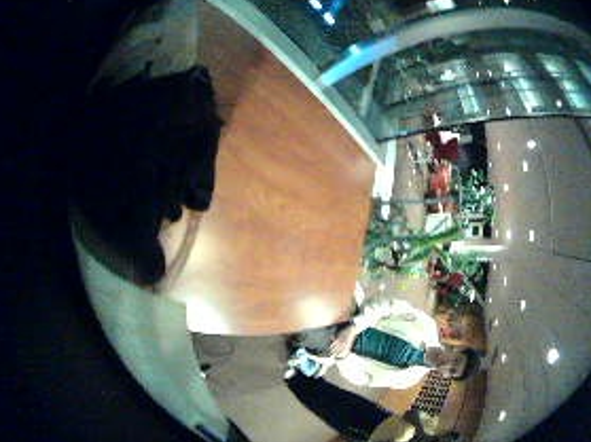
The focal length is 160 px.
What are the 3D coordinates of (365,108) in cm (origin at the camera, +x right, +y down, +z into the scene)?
(39.1, -70.2, 76.7)

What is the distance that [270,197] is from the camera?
1.115 ft

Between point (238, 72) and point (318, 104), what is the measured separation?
238mm

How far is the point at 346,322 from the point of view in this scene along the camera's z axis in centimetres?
77.5

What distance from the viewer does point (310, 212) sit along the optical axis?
398 mm

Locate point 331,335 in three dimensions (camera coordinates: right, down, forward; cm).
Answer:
(12.8, 57.0, 70.3)

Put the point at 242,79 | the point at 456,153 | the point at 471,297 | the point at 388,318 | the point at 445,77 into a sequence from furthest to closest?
the point at 471,297 > the point at 456,153 > the point at 388,318 > the point at 445,77 > the point at 242,79

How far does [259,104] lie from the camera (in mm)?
301

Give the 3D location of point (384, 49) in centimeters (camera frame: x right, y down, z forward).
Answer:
(28.5, -68.7, 33.1)

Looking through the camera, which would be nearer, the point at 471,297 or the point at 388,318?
the point at 388,318

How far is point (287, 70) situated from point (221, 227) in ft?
1.31

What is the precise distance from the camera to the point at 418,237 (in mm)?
572

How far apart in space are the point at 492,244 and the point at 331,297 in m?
6.13

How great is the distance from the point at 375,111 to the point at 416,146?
338.9cm

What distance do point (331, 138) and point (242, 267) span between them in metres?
0.40

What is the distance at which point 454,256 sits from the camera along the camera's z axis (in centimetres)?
306.7

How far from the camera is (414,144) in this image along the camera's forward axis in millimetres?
2773

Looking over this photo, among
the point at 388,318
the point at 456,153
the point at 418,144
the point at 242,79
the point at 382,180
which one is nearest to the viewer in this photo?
the point at 242,79

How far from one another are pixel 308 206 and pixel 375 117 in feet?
2.91

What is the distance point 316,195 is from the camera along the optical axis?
1.329 ft

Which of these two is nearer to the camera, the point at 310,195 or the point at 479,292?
the point at 310,195

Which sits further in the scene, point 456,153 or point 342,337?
point 456,153

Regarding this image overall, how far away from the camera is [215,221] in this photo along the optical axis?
28.7 centimetres
